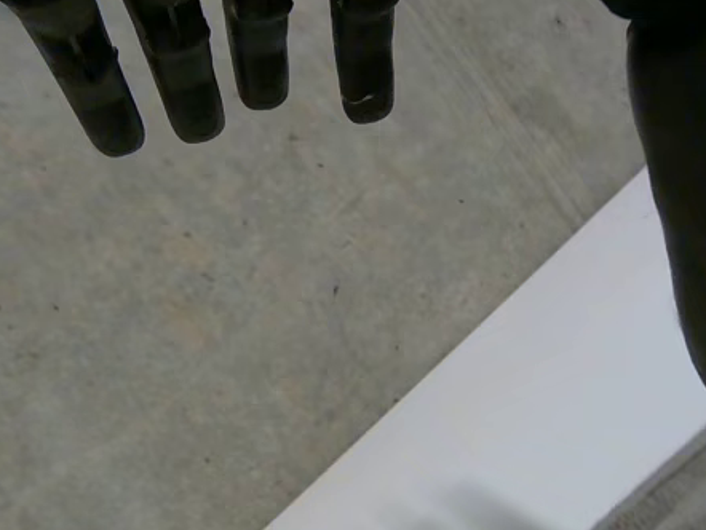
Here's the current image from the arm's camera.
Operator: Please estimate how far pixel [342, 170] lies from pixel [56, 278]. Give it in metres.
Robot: About 0.221 metres, straight-line.
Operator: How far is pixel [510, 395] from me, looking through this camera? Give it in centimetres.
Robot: Around 39.4 centimetres.
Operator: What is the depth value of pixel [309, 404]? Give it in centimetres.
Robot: I'd estimate 47.8 centimetres.
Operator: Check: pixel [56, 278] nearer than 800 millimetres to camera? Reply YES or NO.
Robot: YES
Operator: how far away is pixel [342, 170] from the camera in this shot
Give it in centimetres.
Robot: Depth: 49.8 centimetres.
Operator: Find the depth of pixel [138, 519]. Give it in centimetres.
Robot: 44.3 centimetres from the camera.
